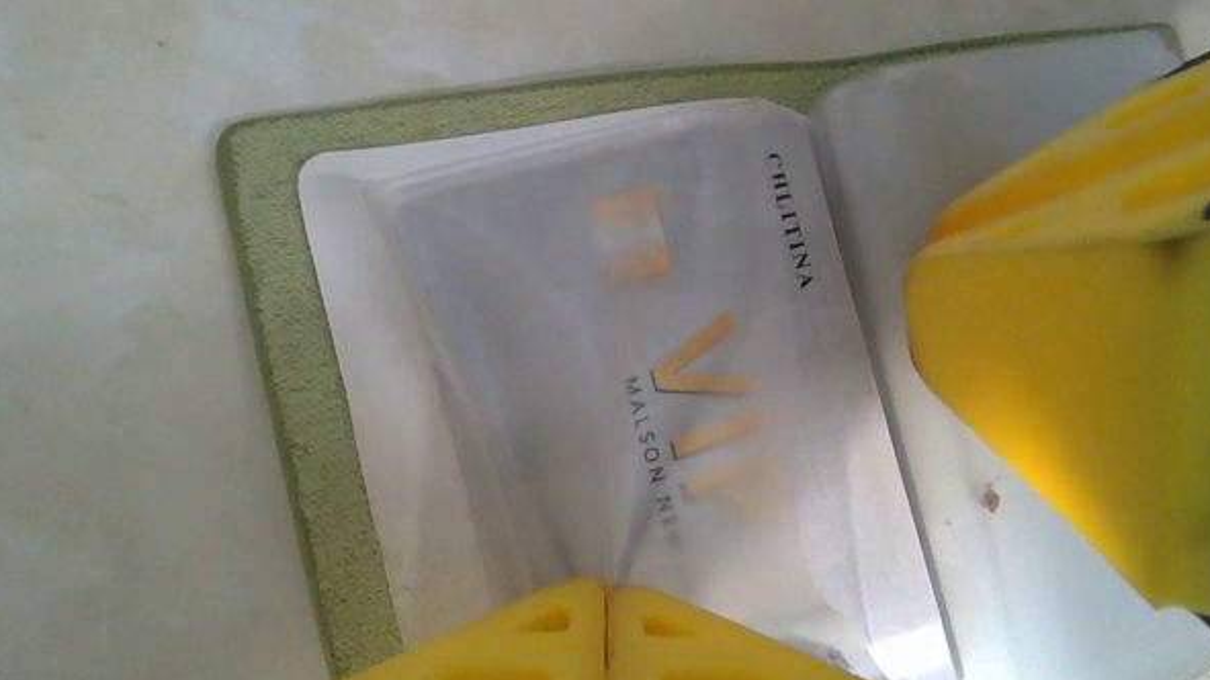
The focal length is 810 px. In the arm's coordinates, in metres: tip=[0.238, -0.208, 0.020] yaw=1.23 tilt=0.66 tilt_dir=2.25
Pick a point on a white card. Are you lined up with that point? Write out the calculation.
White card: pixel (666, 349)
Where the gripper would land, going straight down: (582, 609)
Gap right in the picture ≈ 0.008 m
Gap up in the picture ≈ 0.032 m
Picture right, in the arm's axes = (cos(yaw), sin(yaw)) = (cos(1.23), sin(1.23)) = (0.334, 0.942)
Picture up, in the arm's axes = (-sin(yaw), cos(yaw)) = (-0.942, 0.334)
Move = gap right × picture right + gap up × picture up = 0.008 × (0.334, 0.942) + 0.032 × (-0.942, 0.334) = (-0.027, 0.018) m
Target = tip + move = (0.238, -0.208) + (-0.027, 0.018) = (0.211, -0.190) m
Length of the move = √((-0.027)² + 0.018²) = 0.032 m
Lined up (within 0.02 m)? 0.032 ≥ 0.02, so no
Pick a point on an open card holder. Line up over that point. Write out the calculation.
Open card holder: pixel (283, 390)
Where the gripper would land, going straight down: (582, 609)
Gap right in the picture ≈ -0.036 m
Gap up in the picture ≈ 0.027 m
Picture right, in the arm's axes = (cos(yaw), sin(yaw)) = (cos(1.23), sin(1.23)) = (0.334, 0.942)
Picture up, in the arm's axes = (-sin(yaw), cos(yaw)) = (-0.942, 0.334)
Move = gap right × picture right + gap up × picture up = -0.036 × (0.334, 0.942) + 0.027 × (-0.942, 0.334) = (-0.037, -0.025) m
Target = tip + move = (0.238, -0.208) + (-0.037, -0.025) = (0.201, -0.233) m
Length of the move = √((-0.037)² + (-0.025)²) = 0.045 m
Lined up to begin with (within 0.02 m)? 0.045 ≥ 0.02, so no
